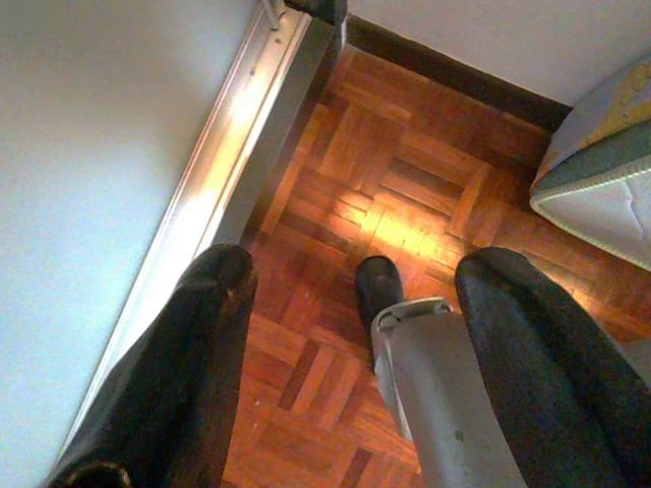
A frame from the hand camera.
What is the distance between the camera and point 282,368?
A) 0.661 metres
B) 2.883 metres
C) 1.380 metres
A) 0.661 metres
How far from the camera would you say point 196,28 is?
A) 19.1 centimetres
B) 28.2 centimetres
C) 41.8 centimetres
C) 41.8 centimetres
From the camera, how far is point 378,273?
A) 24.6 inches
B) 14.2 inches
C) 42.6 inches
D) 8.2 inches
A) 24.6 inches
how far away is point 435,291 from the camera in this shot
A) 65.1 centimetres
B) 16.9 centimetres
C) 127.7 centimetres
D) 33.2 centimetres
A) 65.1 centimetres
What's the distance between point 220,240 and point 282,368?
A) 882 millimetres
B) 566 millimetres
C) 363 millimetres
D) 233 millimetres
D) 233 millimetres
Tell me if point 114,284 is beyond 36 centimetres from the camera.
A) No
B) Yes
B) Yes
